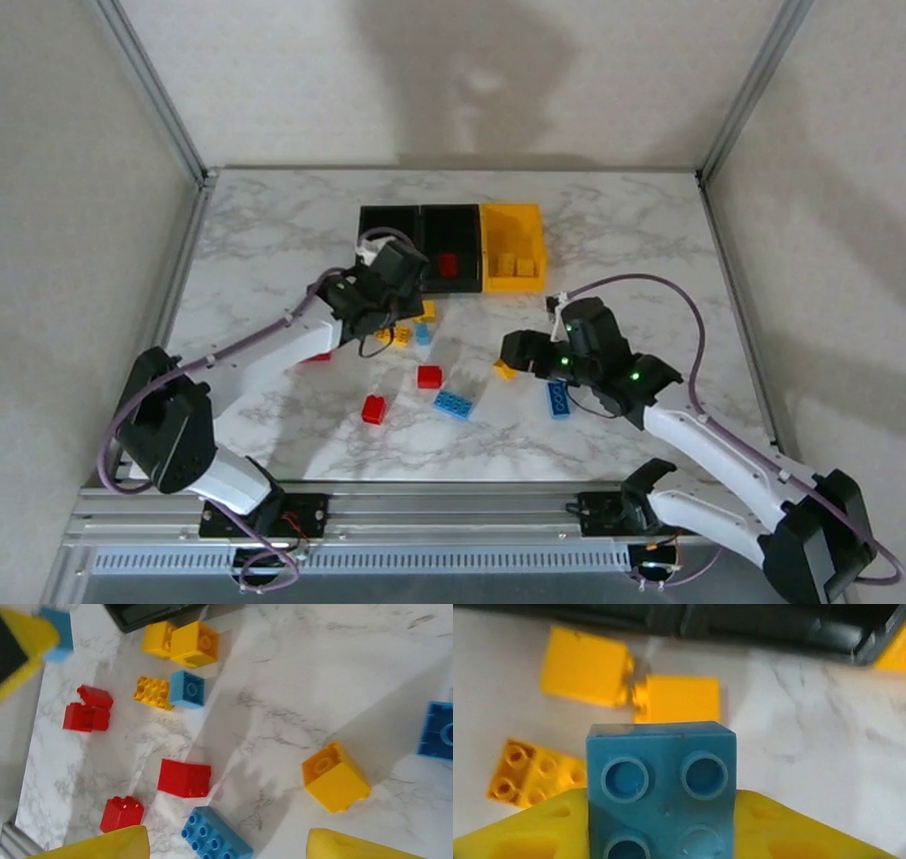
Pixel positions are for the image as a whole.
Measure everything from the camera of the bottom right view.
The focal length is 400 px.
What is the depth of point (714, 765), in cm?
8.4
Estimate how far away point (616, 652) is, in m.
0.20
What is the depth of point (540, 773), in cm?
19.7
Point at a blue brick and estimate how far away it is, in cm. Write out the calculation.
Position in the image: (660, 806)
Endpoints: (590, 805), (734, 800)
Size in pixels = √((734 - 590)² + (805 - 800)²) = 144 px
Physical size ≈ 3.0 cm
Depth = focal length · physical size / size in pixels = 400 · 3.0 / 144 = 8.3 cm
